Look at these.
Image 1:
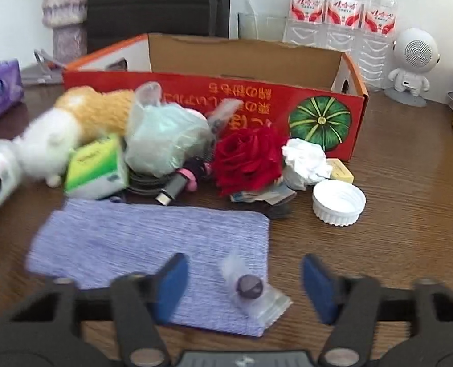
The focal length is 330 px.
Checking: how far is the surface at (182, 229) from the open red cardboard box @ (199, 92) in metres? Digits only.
0.152
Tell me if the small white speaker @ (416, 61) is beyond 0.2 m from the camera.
Yes.
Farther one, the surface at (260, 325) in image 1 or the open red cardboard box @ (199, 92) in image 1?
open red cardboard box @ (199, 92) in image 1
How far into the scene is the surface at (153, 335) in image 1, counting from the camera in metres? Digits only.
0.064
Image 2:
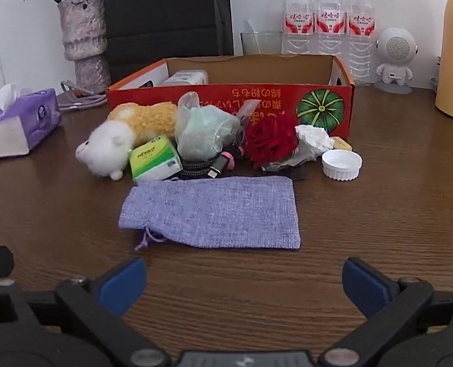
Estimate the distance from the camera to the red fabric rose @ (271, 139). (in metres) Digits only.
0.311
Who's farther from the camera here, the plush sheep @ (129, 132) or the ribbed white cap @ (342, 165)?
plush sheep
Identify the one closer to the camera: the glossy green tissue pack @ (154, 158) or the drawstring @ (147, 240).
drawstring
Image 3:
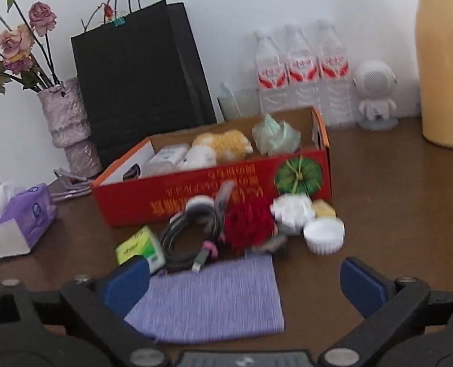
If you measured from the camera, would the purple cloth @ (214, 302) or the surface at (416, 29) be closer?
purple cloth @ (214, 302)
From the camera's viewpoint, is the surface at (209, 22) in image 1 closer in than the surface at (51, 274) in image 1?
No.
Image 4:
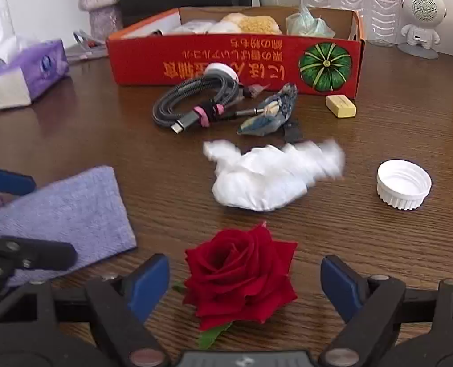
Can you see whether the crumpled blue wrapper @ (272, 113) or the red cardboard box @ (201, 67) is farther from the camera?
red cardboard box
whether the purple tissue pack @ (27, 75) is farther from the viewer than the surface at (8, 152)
Yes.
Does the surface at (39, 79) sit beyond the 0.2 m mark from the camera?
Yes.
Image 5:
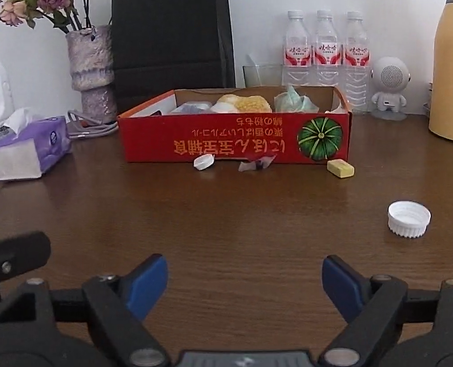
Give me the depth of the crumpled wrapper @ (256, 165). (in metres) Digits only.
0.422
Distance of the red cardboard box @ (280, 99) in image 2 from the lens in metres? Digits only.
0.381
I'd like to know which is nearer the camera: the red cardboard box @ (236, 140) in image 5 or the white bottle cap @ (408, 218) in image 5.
white bottle cap
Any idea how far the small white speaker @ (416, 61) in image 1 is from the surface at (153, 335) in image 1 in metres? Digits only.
0.563
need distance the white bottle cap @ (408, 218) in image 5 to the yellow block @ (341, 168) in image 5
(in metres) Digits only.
0.130
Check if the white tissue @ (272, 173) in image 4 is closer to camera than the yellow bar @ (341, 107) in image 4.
Yes.
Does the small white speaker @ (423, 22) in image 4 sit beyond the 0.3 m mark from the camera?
Yes.
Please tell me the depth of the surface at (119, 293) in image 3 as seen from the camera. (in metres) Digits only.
0.105
